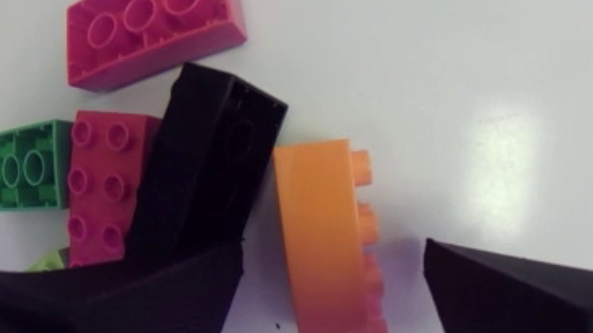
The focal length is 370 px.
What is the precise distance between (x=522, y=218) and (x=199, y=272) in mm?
106

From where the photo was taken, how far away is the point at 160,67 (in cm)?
12.0

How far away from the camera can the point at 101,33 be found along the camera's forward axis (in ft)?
0.366

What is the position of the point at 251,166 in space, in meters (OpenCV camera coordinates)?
(-0.014, 0.000, 0.110)

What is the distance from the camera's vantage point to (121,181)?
0.105 metres

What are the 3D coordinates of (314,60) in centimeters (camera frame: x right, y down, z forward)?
(0.6, -3.5, 12.0)

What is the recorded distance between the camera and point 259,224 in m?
0.123

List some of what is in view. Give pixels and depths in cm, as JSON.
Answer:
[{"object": "long orange plastic brick", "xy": [328, 262], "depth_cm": 8.9}]

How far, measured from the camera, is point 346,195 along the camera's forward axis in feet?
0.291

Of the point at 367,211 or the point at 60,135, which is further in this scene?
the point at 60,135

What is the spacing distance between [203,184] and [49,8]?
0.129m

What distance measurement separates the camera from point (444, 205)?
11.5 centimetres

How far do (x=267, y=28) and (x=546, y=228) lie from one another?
4.84 inches

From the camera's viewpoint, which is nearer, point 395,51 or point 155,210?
point 155,210

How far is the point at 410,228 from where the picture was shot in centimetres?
11.7

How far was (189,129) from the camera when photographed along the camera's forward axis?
94 millimetres

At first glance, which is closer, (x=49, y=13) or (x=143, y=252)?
(x=143, y=252)

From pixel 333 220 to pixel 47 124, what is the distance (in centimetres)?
10.5
